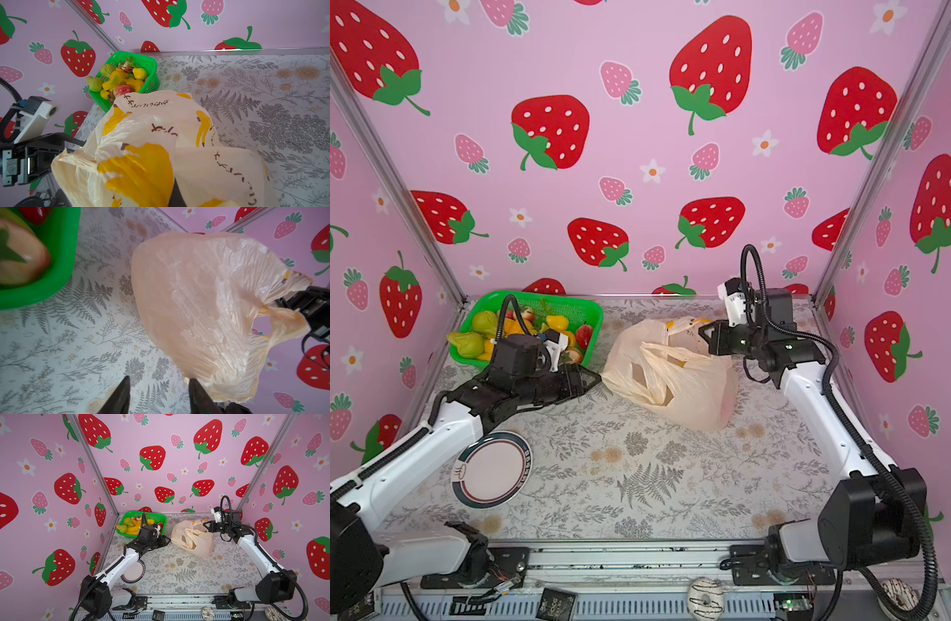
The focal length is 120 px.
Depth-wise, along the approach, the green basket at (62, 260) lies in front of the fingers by 94 mm.
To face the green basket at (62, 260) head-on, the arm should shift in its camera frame up.
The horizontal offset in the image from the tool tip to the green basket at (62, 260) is 117 mm left.
